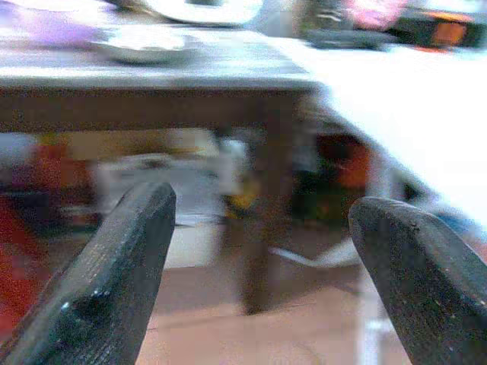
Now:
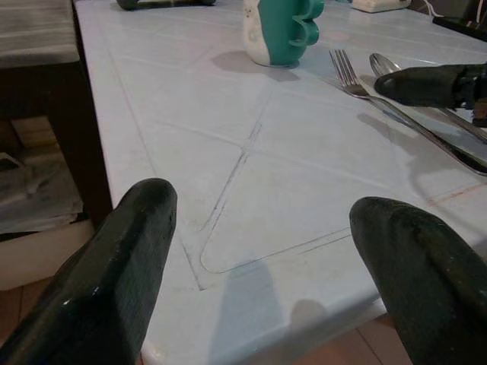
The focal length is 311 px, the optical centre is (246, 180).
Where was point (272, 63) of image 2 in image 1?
out of view
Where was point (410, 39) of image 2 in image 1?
out of view
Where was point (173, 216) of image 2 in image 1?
on the gripper
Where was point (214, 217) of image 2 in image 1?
out of view
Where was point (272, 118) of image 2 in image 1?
out of view
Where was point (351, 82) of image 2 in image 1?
out of view
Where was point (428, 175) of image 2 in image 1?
out of view
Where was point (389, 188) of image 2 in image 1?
out of view
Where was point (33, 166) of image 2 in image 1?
[175, 169]
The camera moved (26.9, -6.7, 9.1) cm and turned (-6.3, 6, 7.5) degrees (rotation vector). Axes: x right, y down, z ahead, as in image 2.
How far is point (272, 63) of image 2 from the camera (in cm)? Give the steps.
In image 1: out of view, so can't triangulate
Depth ≈ 36.0 cm
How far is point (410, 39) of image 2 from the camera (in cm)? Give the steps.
In image 1: out of view, so can't triangulate
Depth ≈ 51.0 cm
